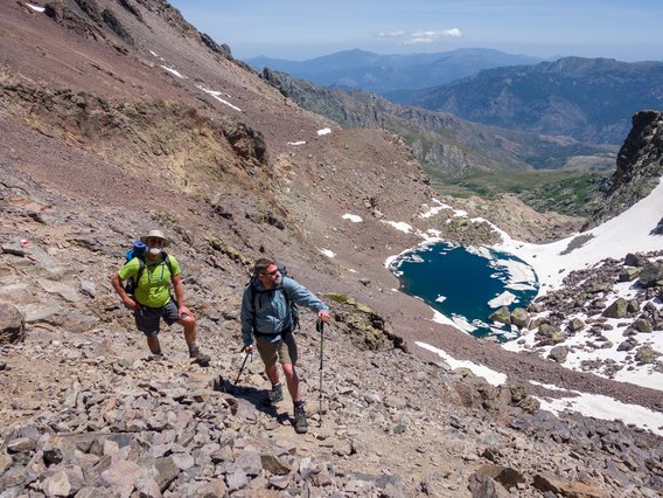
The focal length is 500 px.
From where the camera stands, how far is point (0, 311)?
10.4 meters

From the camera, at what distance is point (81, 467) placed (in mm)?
6801

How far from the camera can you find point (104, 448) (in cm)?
726

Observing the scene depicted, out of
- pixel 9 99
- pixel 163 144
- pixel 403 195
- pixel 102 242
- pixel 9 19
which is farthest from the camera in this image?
pixel 403 195

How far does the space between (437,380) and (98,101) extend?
2831 cm

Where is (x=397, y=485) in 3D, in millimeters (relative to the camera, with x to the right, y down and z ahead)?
(1172, 4208, 8991)

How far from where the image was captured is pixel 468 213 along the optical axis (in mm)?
76128

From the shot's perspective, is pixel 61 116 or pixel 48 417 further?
pixel 61 116

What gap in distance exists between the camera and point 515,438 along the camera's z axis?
1550 centimetres

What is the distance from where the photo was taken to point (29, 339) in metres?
11.0

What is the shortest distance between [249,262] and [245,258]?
294 mm

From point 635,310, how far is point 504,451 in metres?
36.4

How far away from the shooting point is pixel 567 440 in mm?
19025

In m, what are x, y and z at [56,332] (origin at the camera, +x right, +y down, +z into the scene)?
(-6.62, 2.01, 11.97)

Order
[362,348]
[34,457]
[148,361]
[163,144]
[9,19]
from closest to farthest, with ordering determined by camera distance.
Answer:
[34,457], [148,361], [362,348], [163,144], [9,19]

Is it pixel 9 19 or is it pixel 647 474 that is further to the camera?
pixel 9 19

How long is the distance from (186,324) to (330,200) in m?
53.7

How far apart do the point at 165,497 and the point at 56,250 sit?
10.9 m

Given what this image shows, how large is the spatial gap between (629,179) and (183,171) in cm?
6622

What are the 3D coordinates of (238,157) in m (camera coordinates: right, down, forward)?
(-8.58, -8.47, 46.31)

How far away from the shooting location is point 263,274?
9597 millimetres

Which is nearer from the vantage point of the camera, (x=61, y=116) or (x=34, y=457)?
(x=34, y=457)

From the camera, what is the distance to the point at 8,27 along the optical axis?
4042 cm
